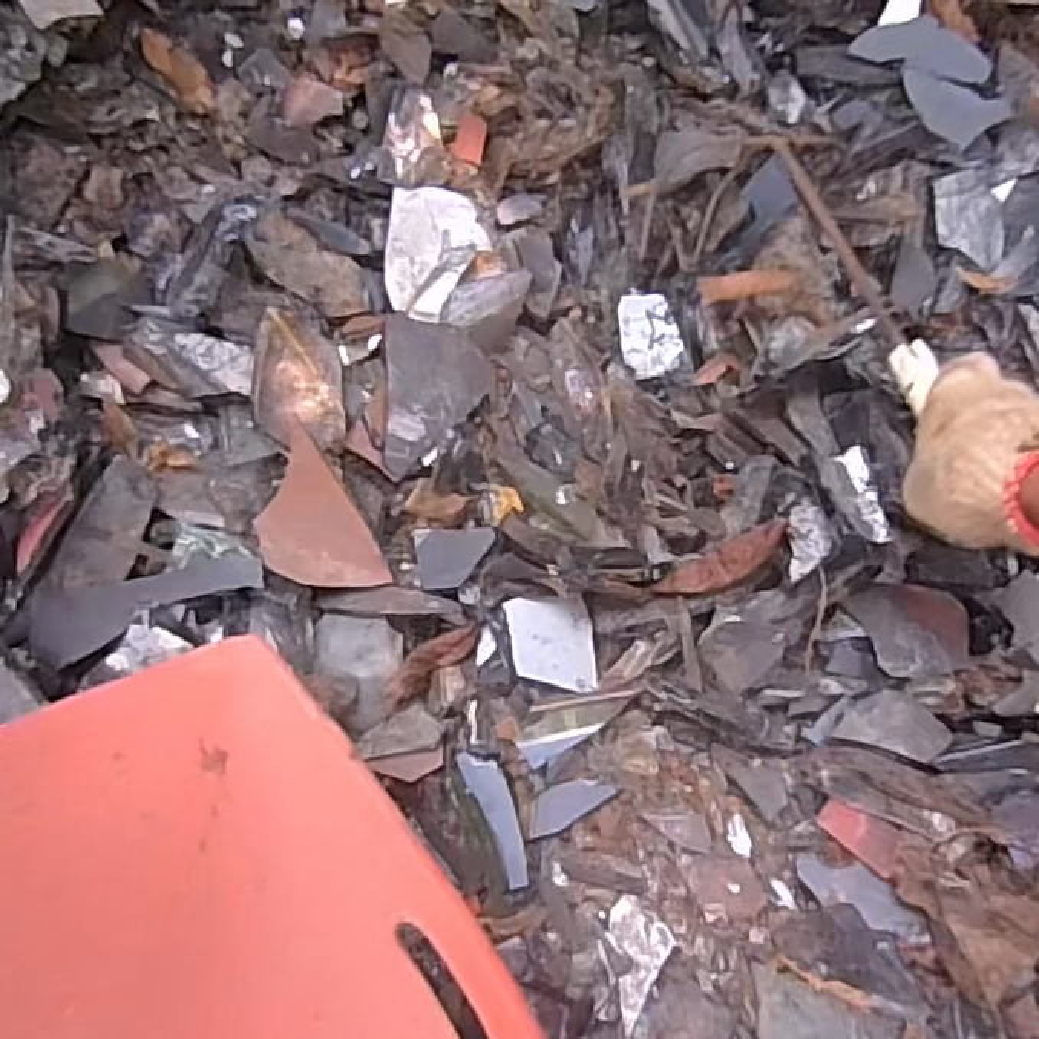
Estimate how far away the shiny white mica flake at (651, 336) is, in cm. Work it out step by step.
Edge pixels: (651, 293), (651, 379)
Actual size ≈ 6.6 cm
Apparent size = 379 − 293 = 86 px
Focal length ≈ 930 px
Depth = focal length × actual size ÷ apparent size = 930 × 6.6 ÷ 86 = 71.4 cm
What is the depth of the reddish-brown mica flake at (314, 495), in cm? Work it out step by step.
Edge pixels: (294, 423), (390, 584)
Actual size ≈ 12.3 cm
Apparent size = √((390 − 294)² + (584 − 423)²) = 187 px
Depth = focal length × actual size ÷ apparent size = 930 × 12.3 ÷ 187 = 61.2 cm
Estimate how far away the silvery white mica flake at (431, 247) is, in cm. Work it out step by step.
Edge pixels: (435, 187), (435, 322)
Actual size ≈ 9.7 cm
Apparent size = 322 − 187 = 135 px
Depth = focal length × actual size ÷ apparent size = 930 × 9.7 ÷ 135 = 66.8 cm
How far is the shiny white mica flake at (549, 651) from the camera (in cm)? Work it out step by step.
Edge pixels: (509, 645), (594, 645)
Actual size ≈ 5.7 cm
Apparent size = 594 − 509 = 85 px
Depth = focal length × actual size ÷ apparent size = 930 × 5.7 ÷ 85 = 62.4 cm
